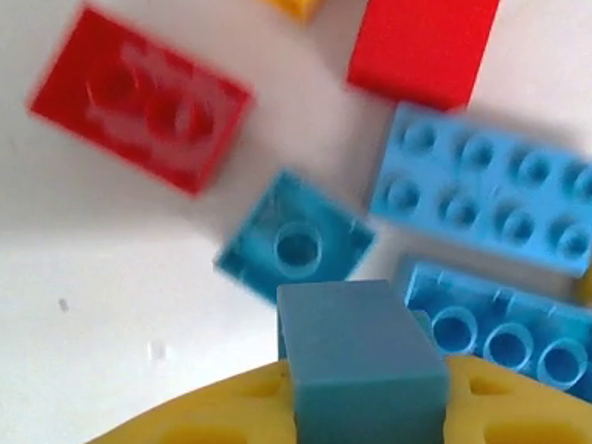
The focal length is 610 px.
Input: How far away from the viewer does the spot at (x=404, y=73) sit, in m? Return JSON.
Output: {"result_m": 0.147}
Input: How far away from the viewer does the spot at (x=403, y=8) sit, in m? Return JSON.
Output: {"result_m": 0.146}
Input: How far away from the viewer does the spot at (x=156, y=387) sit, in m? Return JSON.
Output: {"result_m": 0.189}
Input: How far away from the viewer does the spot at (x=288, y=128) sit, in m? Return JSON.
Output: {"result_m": 0.180}
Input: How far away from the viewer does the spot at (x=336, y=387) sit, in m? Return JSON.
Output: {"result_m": 0.069}
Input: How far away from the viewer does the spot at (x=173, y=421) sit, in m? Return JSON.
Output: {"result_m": 0.075}
